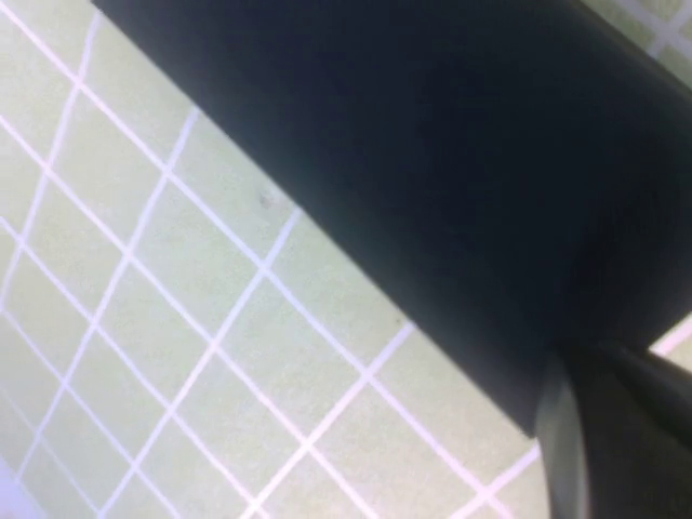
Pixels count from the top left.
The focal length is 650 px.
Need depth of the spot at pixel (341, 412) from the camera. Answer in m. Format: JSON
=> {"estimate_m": 0.209}
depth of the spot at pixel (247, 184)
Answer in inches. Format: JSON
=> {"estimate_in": 8.0}
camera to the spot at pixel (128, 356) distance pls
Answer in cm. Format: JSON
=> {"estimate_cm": 25.4}
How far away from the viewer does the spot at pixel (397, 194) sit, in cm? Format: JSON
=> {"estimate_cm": 15.6}
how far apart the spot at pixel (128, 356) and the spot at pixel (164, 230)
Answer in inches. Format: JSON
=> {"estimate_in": 2.3}
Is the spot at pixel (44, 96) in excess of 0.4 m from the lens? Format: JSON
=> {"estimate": false}
